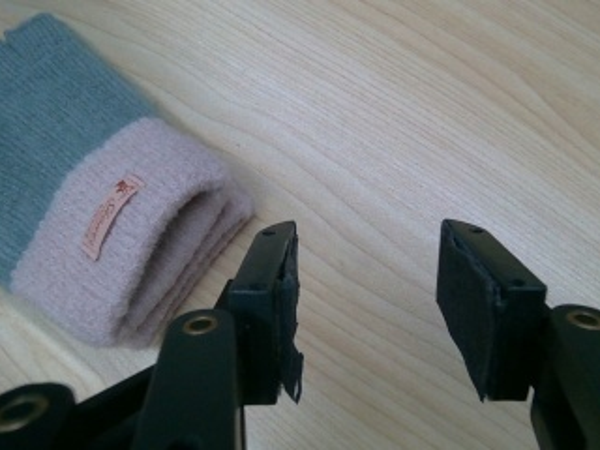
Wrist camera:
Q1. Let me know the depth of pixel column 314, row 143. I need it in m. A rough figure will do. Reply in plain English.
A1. Pixel column 314, row 143 has a depth from the camera of 0.19 meters.

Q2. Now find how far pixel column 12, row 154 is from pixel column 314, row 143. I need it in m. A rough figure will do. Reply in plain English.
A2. Going straight from pixel column 314, row 143 to pixel column 12, row 154 covers 0.13 meters.

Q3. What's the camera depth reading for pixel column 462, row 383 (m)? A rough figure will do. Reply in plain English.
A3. Relative to the camera, pixel column 462, row 383 sits at a depth of 0.16 meters.

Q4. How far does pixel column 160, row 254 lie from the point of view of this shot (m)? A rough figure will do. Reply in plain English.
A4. From the lens, pixel column 160, row 254 is about 0.15 meters away.

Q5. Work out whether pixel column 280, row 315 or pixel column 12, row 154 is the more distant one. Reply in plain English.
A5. Comparing pixel column 12, row 154 and pixel column 280, row 315, the more distant object is pixel column 12, row 154.

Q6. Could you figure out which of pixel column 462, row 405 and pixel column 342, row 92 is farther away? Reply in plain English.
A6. Looking at pixel column 462, row 405 and pixel column 342, row 92, the one further back is pixel column 342, row 92.

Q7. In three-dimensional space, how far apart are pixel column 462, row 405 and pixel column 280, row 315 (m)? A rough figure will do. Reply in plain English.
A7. As the crow flies, pixel column 462, row 405 to pixel column 280, row 315 is 0.12 meters.

